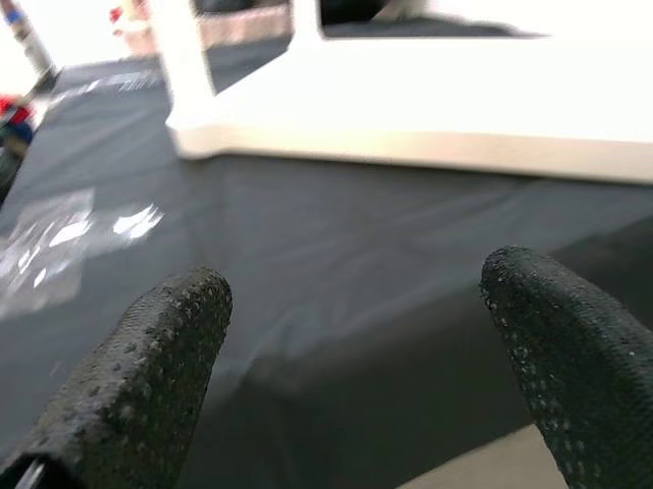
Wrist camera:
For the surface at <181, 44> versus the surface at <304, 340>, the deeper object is the surface at <181, 44>.
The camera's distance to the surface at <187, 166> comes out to 39 cm.
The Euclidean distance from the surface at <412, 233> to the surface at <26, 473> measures 25 cm.
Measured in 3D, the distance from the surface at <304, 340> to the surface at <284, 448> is 5 cm.
